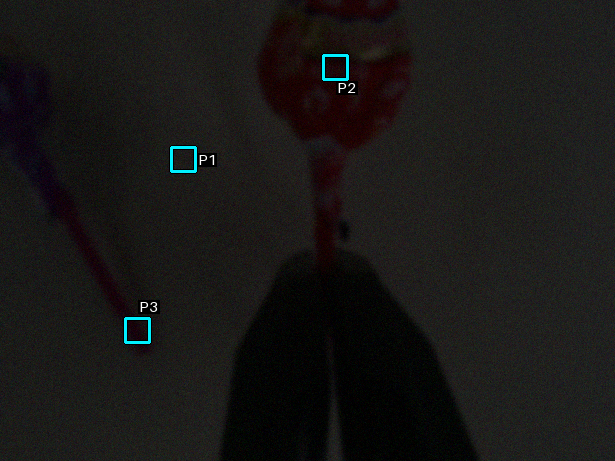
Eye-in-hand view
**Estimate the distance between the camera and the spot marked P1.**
14.0 cm

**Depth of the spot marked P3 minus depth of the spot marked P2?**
7.2 cm

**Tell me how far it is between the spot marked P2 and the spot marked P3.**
11.9 cm

